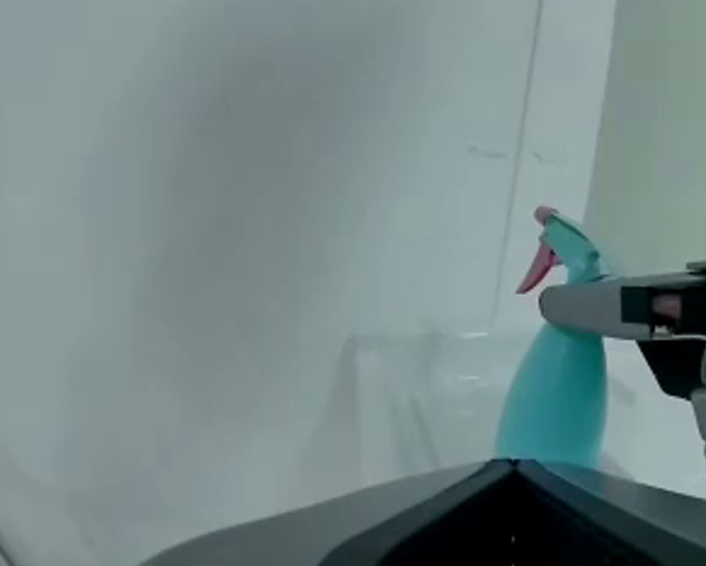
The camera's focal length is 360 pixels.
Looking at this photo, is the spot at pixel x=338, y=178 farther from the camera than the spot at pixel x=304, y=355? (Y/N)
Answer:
N
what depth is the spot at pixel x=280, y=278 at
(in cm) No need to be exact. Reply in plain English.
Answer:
The range from the camera to the spot at pixel x=280, y=278 is 41 cm.
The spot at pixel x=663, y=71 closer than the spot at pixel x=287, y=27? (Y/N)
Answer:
N
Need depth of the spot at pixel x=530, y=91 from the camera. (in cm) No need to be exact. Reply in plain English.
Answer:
From the lens, the spot at pixel x=530, y=91 is about 33 cm away.
